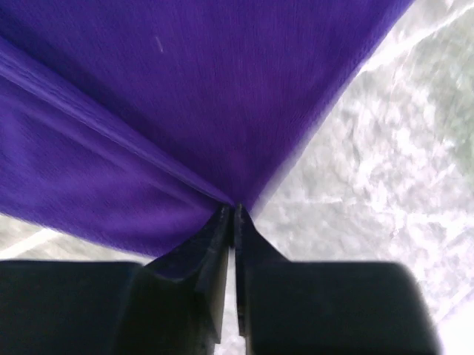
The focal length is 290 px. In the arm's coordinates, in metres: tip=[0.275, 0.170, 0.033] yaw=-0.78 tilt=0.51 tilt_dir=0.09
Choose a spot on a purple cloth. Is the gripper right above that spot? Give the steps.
Purple cloth: pixel (149, 111)
Where the gripper would land: (223, 195)
Gap right in the picture ≈ -0.032 m
Gap up in the picture ≈ 0.051 m
Picture right, in the arm's axes = (cos(yaw), sin(yaw)) = (cos(-0.78), sin(-0.78)) = (0.711, -0.703)
Picture up, in the arm's axes = (-sin(yaw), cos(yaw)) = (0.703, 0.711)
Move = gap right × picture right + gap up × picture up = -0.032 × (0.711, -0.703) + 0.051 × (0.703, 0.711) = (0.013, 0.059) m
Target = tip + move = (0.275, 0.170) + (0.013, 0.059) = (0.288, 0.229) m
Length of the move = √(0.013² + 0.059²) = 0.060 m
Lined up (within 0.02 m)? 0.060 ≥ 0.02, so no
